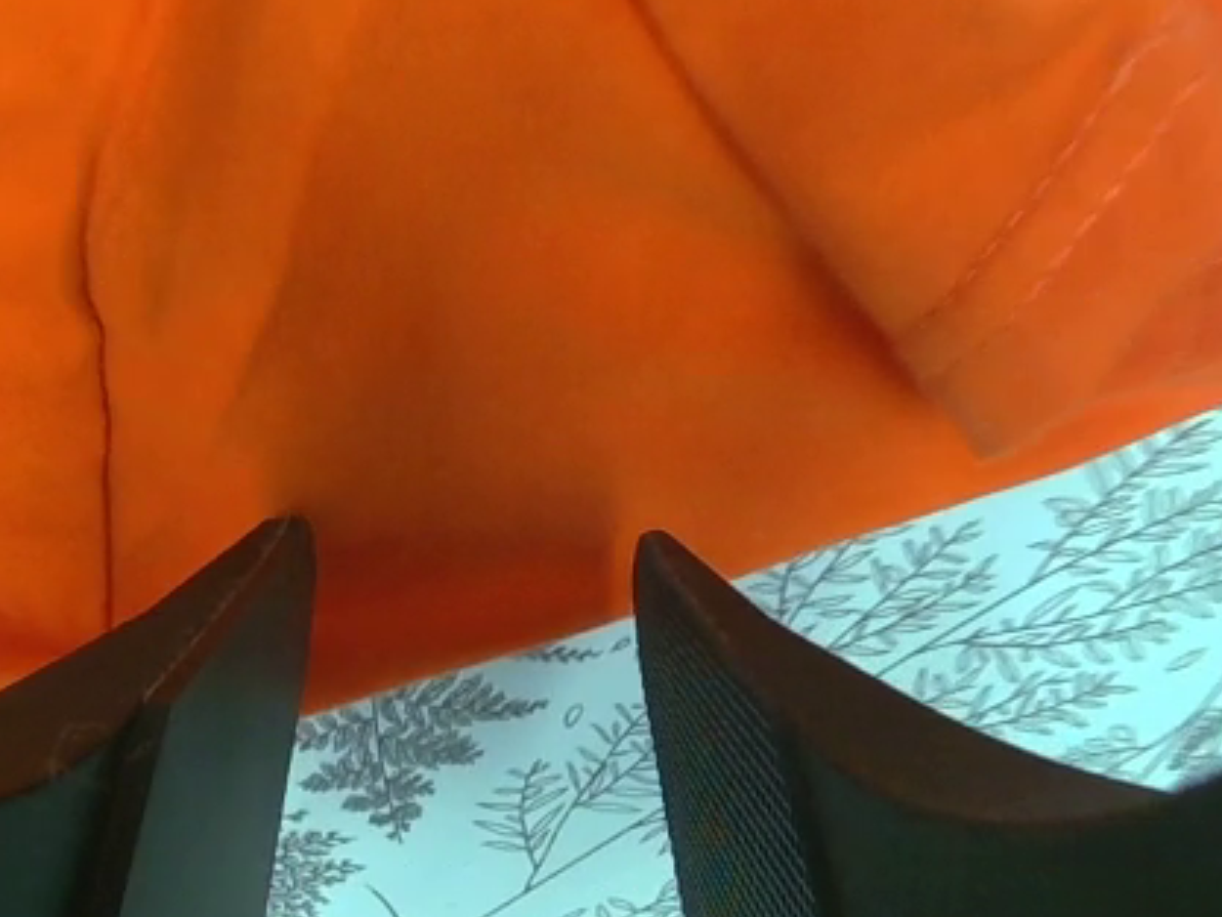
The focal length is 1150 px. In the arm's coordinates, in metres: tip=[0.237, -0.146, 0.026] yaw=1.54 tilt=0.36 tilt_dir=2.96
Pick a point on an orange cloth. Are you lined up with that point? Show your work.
Orange cloth: pixel (502, 133)
Where the gripper would land: (462, 517)
Gap right in the picture: about 0.005 m
Gap up in the picture: about 0.053 m
Picture right, in the arm's axes = (cos(yaw), sin(yaw)) = (cos(1.54), sin(1.54)) = (0.031, 1.000)
Picture up, in the arm's axes = (-sin(yaw), cos(yaw)) = (-1.000, 0.031)
Move = gap right * picture right + gap up * picture up = 0.005 * (0.031, 1.000) + 0.053 * (-1.000, 0.031) = (-0.053, 0.007) m
New position = tip + move = (0.237, -0.146) + (-0.053, 0.007) = (0.184, -0.139) m
Distance to move = sqrt((-0.053)^2 + 0.007^2) = 0.053 m
Lined up (within 0.02 m)? 0.053 >= 0.02, so no
